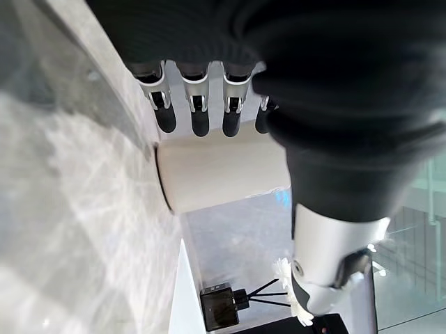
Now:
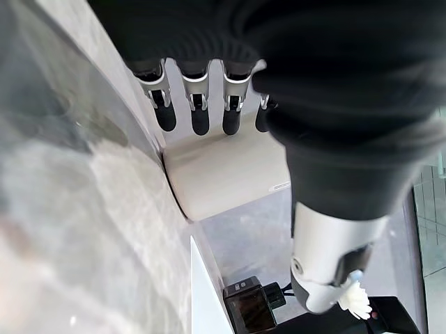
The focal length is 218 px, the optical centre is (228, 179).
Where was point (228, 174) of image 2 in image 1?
[216, 196]
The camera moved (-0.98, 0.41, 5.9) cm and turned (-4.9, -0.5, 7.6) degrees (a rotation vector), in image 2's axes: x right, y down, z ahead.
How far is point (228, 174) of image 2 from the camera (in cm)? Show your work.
Match in image 1: (216, 196)
Lens distortion: small
Corrected for the turn = (216, 196) rotated by (4.9, 0.5, -7.6) degrees = (219, 179)
Parallax in x = 219 - 228 = -9 px, too small to triangulate
Estimated depth ~ 17.1 cm
